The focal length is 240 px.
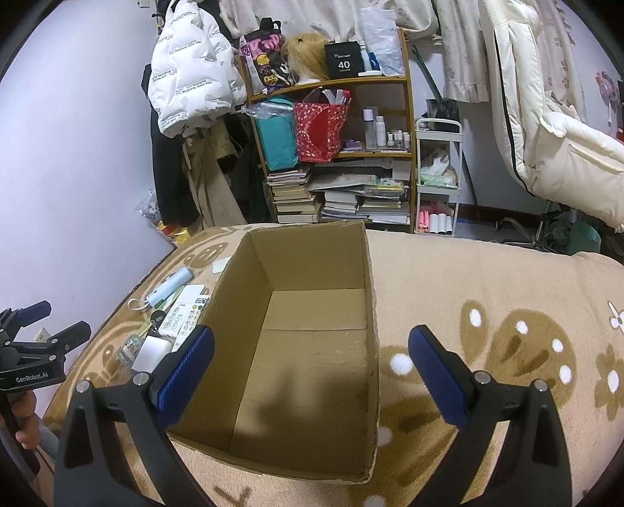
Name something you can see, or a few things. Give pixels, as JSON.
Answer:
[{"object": "cardboard box", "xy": [373, 339]}]

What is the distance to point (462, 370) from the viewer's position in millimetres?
66

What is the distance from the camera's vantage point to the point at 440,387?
0.070m

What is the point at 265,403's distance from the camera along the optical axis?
22.6 cm

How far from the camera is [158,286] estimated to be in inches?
17.57

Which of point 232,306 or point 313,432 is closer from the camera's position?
point 313,432

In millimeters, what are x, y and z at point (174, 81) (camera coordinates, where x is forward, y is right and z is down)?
(586, -496, -639)

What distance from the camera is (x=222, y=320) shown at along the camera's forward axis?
0.227 meters

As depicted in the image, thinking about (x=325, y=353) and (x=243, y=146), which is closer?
(x=325, y=353)

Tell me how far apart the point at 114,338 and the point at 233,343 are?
12.90 inches

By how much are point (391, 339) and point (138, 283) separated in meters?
1.332

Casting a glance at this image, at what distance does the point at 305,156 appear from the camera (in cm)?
94.1

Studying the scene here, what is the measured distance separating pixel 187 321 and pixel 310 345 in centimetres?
18.7

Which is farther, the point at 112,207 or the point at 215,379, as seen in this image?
the point at 112,207

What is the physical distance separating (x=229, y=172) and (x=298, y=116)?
475 mm

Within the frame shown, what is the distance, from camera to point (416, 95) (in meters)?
0.903

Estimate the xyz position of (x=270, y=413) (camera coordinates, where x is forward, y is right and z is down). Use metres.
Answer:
(0.216, -0.044, 0.166)

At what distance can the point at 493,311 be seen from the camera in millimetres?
261
